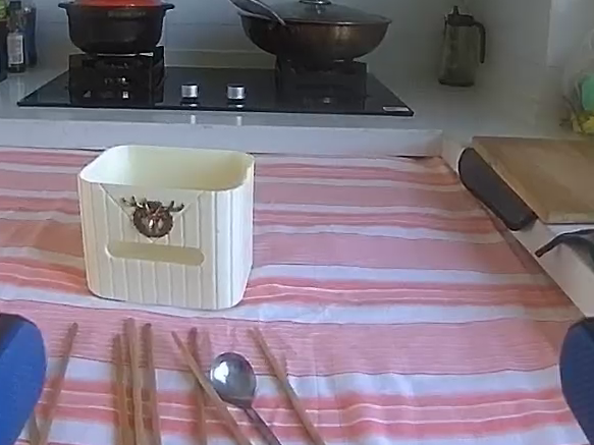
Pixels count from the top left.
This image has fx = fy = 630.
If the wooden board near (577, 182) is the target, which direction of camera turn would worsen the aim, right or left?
left
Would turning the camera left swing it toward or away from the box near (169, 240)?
toward
